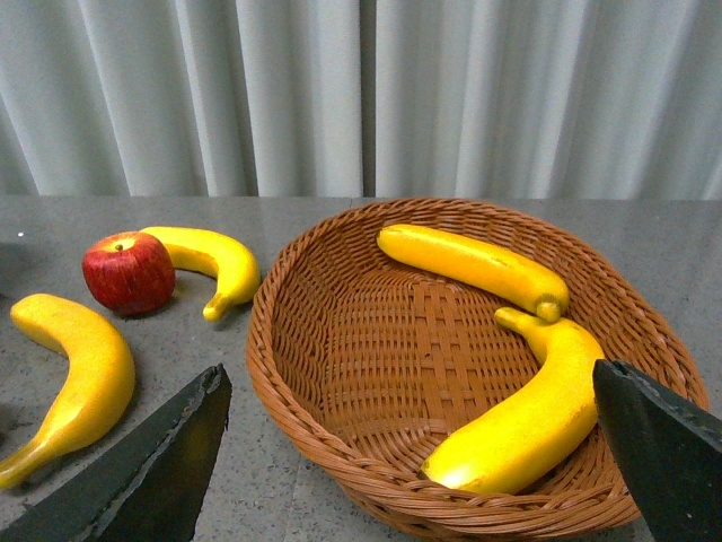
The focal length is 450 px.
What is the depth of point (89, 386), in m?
0.281
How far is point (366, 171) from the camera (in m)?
0.660
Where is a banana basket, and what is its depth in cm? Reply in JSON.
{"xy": [375, 355], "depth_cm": 33.1}
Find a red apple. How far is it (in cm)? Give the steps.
Position in the image: (129, 271)
Edge pixels: (116, 234), (142, 313)
Size in the image = sqrt((142 - 116)^2 + (313 - 234)^2) = 83 px
True size ≈ 7.4 cm
Depth = focal length * true size / size in the image = 450 * 7.4 / 83 = 40.1 cm
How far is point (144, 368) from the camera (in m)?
0.338
